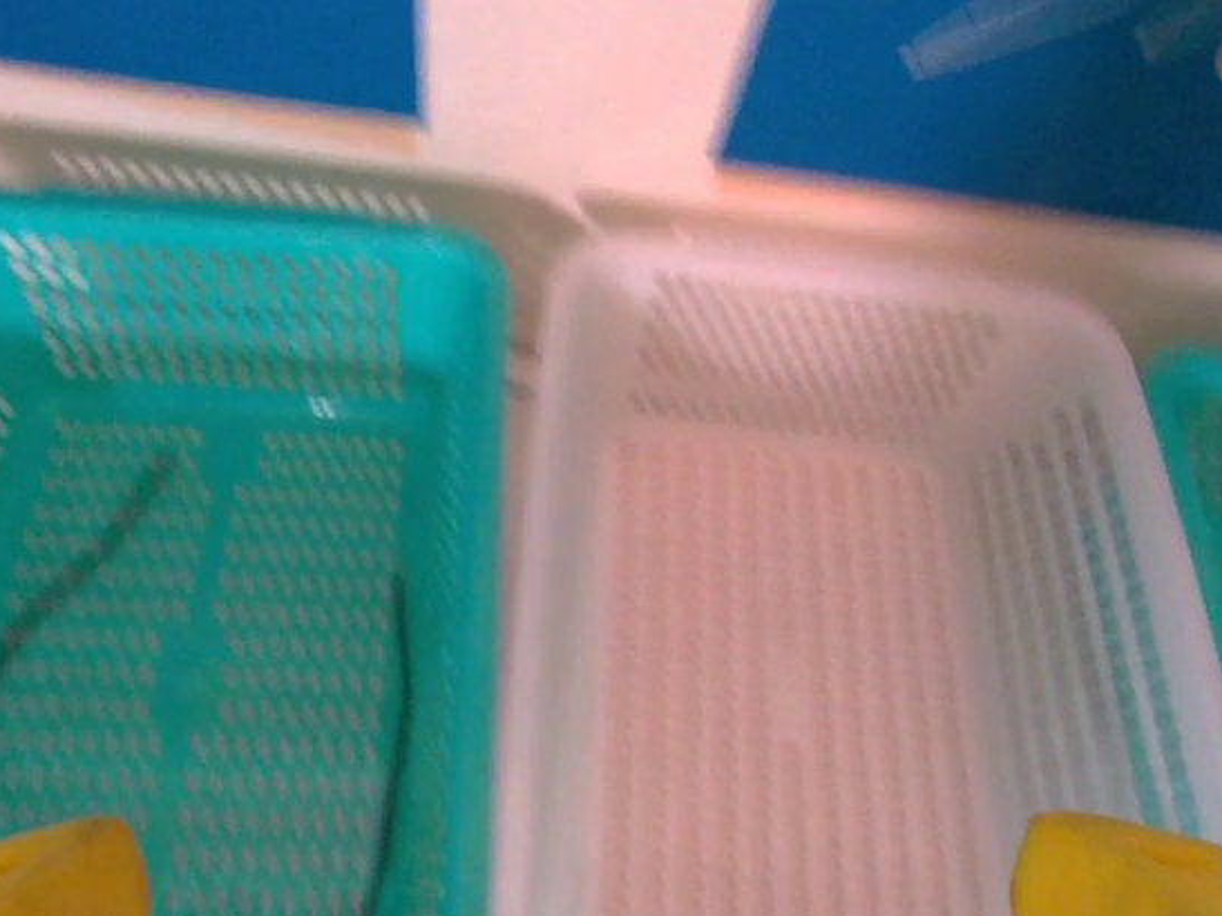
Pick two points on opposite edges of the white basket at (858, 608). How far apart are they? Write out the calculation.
Real size: about 26.6 cm
Edge pixels: (513, 653), (1220, 683)
Size in the image = sqrt((1220 - 513)^2 + (683 - 653)^2) = 708 px
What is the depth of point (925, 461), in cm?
46.8
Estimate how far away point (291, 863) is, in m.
0.355
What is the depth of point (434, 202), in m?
0.408
